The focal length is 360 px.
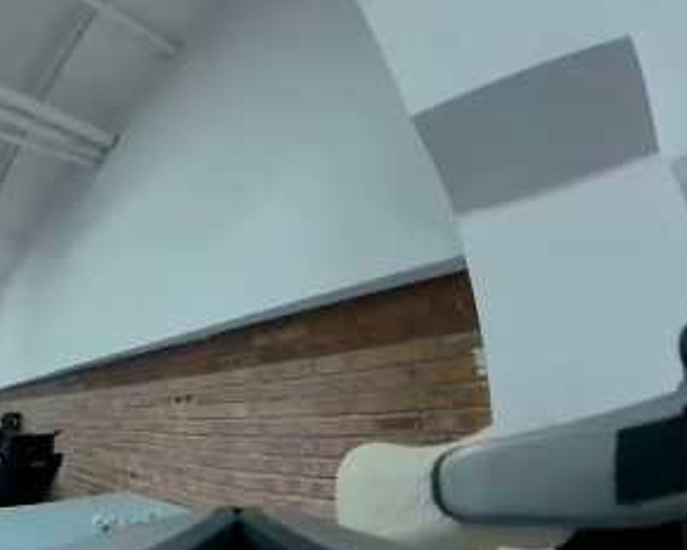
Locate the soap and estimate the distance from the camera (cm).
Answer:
(389, 487), 11.4 cm

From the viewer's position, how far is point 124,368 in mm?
1535

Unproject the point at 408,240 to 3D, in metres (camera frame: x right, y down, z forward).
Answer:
(0.147, -0.078, 0.833)

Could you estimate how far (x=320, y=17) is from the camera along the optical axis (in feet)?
3.874

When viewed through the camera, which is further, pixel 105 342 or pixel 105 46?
pixel 105 46

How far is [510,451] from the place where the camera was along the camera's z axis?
9.1cm

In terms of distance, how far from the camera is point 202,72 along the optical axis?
1.508m

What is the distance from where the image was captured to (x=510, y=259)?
26.71 inches

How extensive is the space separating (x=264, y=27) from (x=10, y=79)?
1.825 m

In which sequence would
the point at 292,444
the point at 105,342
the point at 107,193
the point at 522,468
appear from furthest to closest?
the point at 107,193, the point at 105,342, the point at 292,444, the point at 522,468

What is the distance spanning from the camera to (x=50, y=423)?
6.410 feet

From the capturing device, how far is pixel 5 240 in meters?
2.903

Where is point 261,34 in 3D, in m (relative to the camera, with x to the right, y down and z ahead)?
(-0.280, -0.998, 1.336)

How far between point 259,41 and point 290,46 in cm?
21.2

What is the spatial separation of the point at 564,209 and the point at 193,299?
42.16 inches

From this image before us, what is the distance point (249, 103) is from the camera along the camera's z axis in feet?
4.102

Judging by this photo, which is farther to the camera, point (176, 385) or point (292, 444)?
point (176, 385)

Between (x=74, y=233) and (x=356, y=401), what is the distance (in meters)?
2.173
